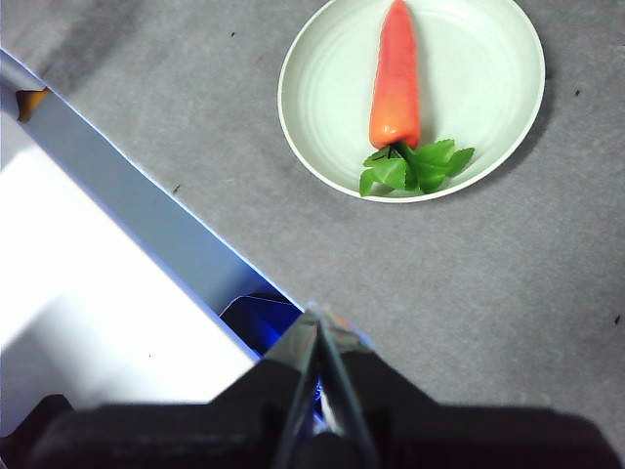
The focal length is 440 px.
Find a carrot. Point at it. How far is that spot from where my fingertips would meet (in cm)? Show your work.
Where the fingertips would meet: pixel (319, 318), depth ≈ 13.4 cm
Carrot: pixel (395, 122), depth ≈ 31.4 cm
Ahead = object depth - fingertip depth = 31.4 - 13.4 = 18.0 cm
Right of the fingertips ≈ 5.4 cm
Down from the fingertips ≈ -10.5 cm
Distance = √(ahead² + right² + down²) = √(18.0² + 5.4² + (-10.5)²) = 21.5 cm
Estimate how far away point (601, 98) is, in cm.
32.2
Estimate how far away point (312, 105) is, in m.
0.378
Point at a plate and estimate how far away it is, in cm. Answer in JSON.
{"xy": [480, 51], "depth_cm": 34.8}
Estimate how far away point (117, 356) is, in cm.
36.3
